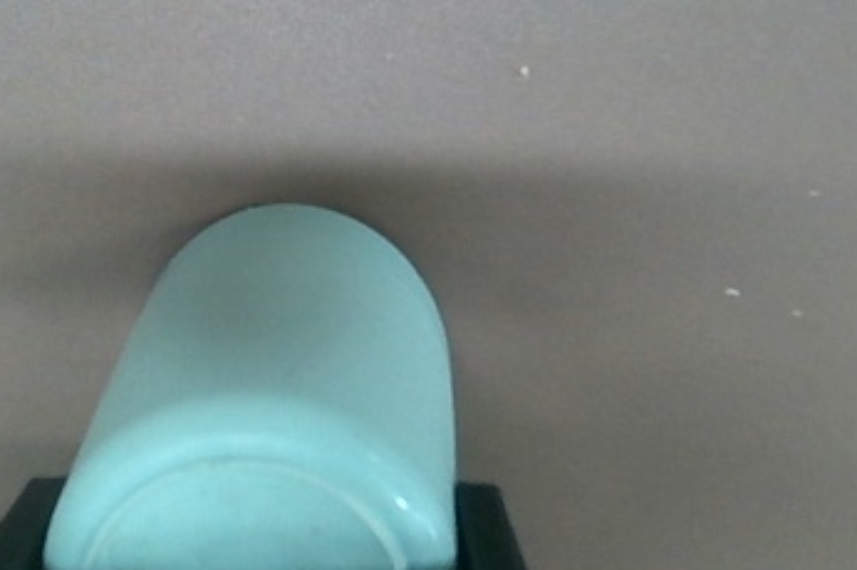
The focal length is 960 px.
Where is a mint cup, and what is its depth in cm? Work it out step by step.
Position in the image: (253, 536)
Opposite edges: (65, 489), (452, 489)
Size in pixels = 452 - 65 = 387 px
Real size ≈ 5.3 cm
Depth = focal length × real size / size in pixels = 960 × 5.3 / 387 = 13.1 cm
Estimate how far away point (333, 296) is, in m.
0.165
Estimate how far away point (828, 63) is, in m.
0.195
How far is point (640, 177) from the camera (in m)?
0.199
